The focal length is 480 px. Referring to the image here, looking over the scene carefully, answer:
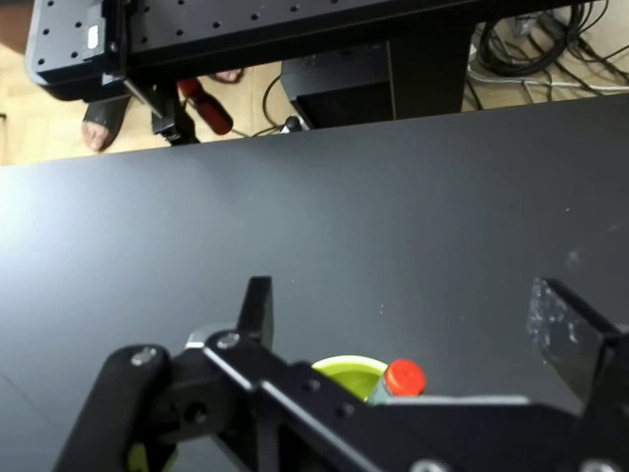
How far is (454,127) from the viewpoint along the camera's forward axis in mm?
370

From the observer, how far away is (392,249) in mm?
350

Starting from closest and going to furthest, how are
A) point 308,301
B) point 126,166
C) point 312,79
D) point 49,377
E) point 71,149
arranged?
1. point 308,301
2. point 49,377
3. point 126,166
4. point 312,79
5. point 71,149

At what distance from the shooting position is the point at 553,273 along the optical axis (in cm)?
32.2

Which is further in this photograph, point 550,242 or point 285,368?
point 550,242

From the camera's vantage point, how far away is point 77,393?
367mm

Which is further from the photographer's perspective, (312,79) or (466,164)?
(312,79)

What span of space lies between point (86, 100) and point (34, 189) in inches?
3.77

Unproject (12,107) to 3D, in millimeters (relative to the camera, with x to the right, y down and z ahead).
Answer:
(-1014, -430, 1617)

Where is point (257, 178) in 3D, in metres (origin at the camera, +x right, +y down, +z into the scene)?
(-0.046, -0.047, 0.392)

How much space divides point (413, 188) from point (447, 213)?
3.2cm

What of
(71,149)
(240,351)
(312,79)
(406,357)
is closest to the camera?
(240,351)

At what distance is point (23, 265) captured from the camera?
0.414 m

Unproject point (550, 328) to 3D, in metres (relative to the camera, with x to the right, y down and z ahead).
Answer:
(0.072, 0.028, 0.147)

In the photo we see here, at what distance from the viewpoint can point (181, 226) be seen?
1.289ft

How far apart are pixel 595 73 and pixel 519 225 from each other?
3.552 feet

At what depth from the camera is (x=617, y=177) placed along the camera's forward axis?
13.11 inches

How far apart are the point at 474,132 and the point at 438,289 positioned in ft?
0.409

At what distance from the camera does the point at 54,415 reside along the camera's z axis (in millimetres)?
365

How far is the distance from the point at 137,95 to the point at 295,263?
0.618 ft

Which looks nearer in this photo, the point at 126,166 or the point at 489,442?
the point at 489,442

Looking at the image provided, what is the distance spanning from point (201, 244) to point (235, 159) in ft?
0.254

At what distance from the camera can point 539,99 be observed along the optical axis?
1.189 meters
